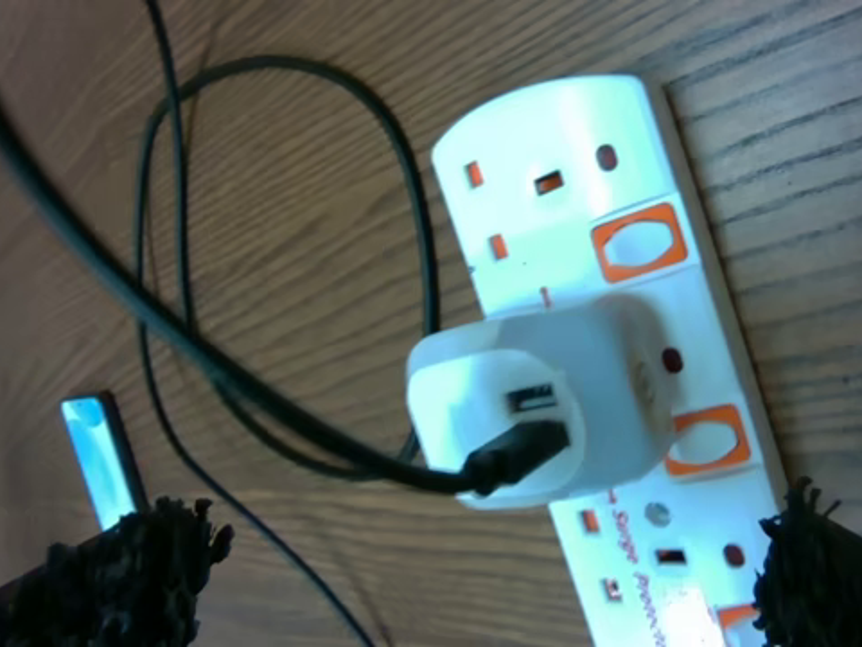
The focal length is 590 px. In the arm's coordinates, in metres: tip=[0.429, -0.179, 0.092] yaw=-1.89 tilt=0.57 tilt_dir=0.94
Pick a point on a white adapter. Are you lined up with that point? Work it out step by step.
White adapter: at (559, 367)
Spot straight below the gripper: (593, 435)
Offset right in the image ≈ -0.009 m
Offset up in the image ≈ 0.015 m
Image right, in the arm's axes = (cos(yaw), sin(yaw)) = (cos(-1.89), sin(-1.89)) = (-0.314, -0.949)
Image up, in the arm's axes = (-sin(yaw), cos(yaw)) = (0.949, -0.314)
Move = offset right · image right + offset up · image up = -0.009 · (-0.314, -0.949) + 0.015 · (0.949, -0.314) = (0.017, 0.004) m
Goal = tip + move = (0.429, -0.179) + (0.017, 0.004) = (0.446, -0.175) m
Distance to move = √(0.017² + 0.004²) = 0.017 m
Lined up (within 0.02 m)? 0.017 < 0.02, so yes
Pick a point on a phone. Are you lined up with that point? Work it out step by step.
Phone: at (99, 441)
Spot straight below the gripper: (593, 435)
Offset right in the image ≈ -0.391 m
Offset up in the image ≈ -0.131 m
Image right, in the arm's axes = (cos(yaw), sin(yaw)) = (cos(-1.89), sin(-1.89)) = (-0.314, -0.949)
Image up, in the arm's axes = (-sin(yaw), cos(yaw)) = (0.949, -0.314)
Move = offset right · image right + offset up · image up = -0.391 · (-0.314, -0.949) + (-0.131) · (0.949, -0.314) = (-0.002, 0.412) m
Goal = tip + move = (0.429, -0.179) + (-0.002, 0.412) = (0.427, 0.233) m
Distance to move = √((-0.002)² + 0.412²) = 0.412 m
Lined up (within 0.02 m)? 0.412 ≥ 0.02, so no
